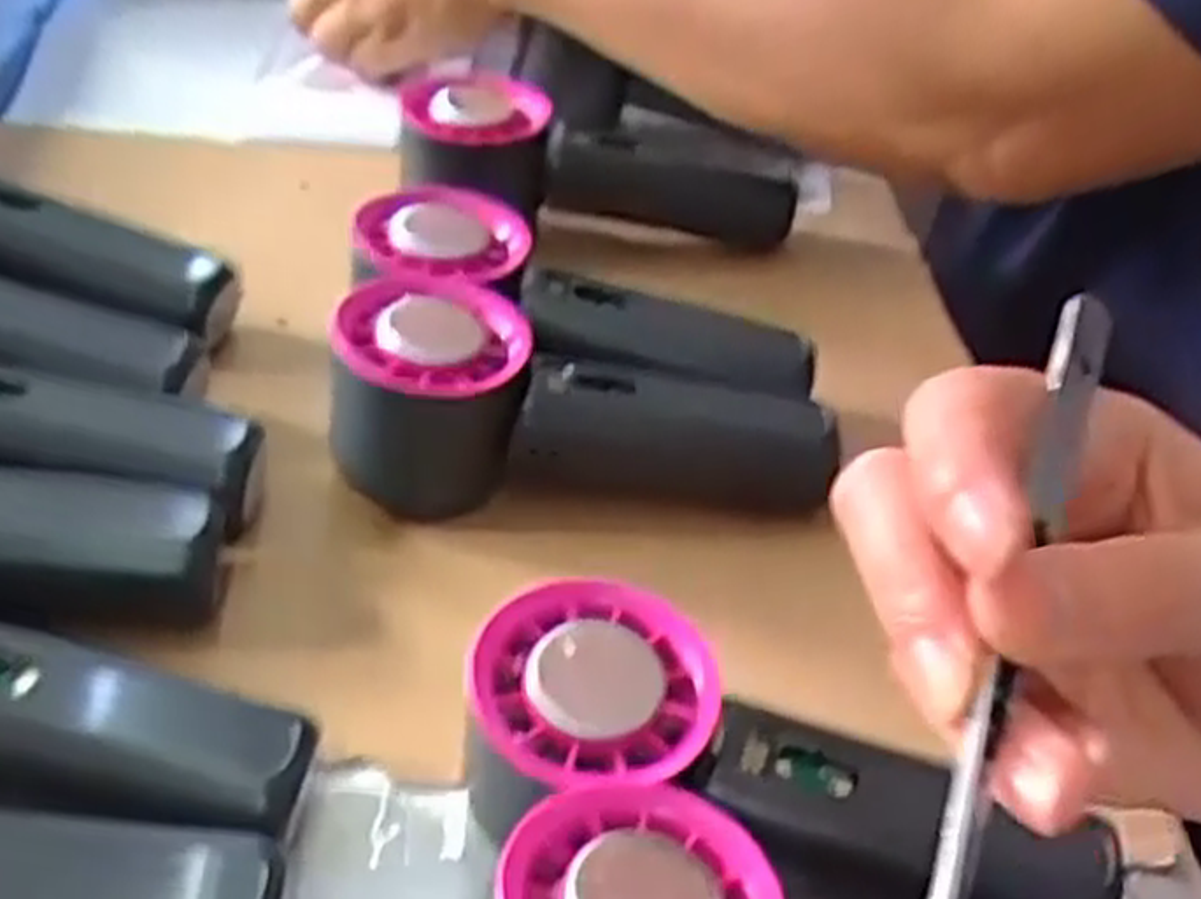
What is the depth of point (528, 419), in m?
0.394
